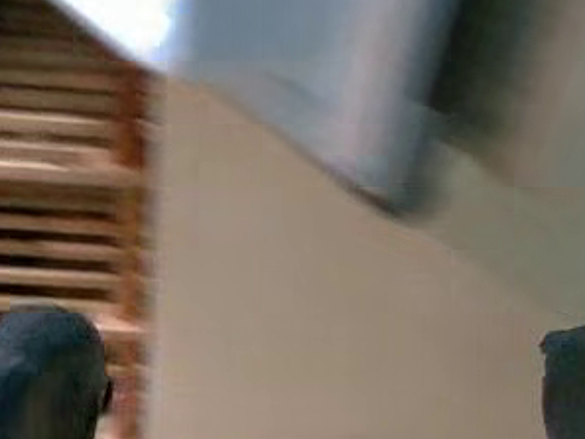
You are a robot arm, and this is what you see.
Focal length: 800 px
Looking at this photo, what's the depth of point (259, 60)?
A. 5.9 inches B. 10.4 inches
B

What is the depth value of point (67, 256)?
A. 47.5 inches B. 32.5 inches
B

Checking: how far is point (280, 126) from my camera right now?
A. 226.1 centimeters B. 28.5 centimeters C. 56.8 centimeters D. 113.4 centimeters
B

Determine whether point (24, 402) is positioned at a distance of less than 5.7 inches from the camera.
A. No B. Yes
B

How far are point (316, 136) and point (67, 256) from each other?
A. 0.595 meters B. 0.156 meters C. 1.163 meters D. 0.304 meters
A

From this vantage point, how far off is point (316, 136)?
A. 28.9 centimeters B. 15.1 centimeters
A

